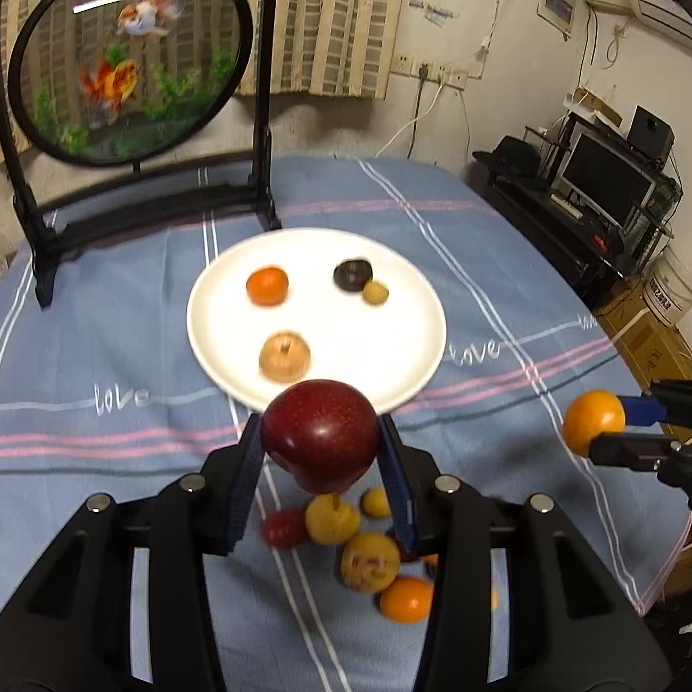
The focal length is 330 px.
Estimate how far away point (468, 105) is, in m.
0.949
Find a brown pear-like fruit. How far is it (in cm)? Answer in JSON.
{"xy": [284, 356], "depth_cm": 26.7}
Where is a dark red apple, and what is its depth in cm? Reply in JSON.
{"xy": [321, 434], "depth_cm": 9.5}
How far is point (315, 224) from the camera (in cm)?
44.3
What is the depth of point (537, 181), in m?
0.946
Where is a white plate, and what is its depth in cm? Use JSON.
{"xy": [372, 351], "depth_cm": 31.7}
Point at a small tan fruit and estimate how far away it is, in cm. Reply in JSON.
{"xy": [376, 293], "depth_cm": 34.1}
